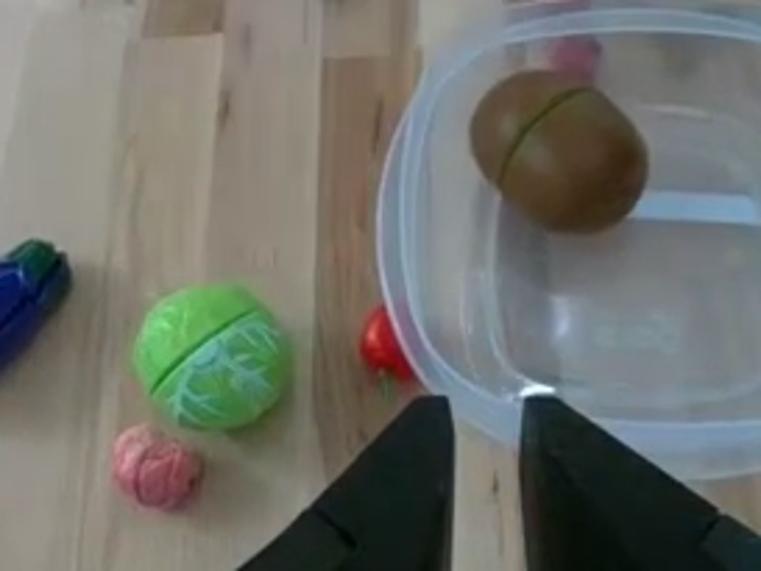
Width-wise, the green leafy ball comes in at 4.6 cm.
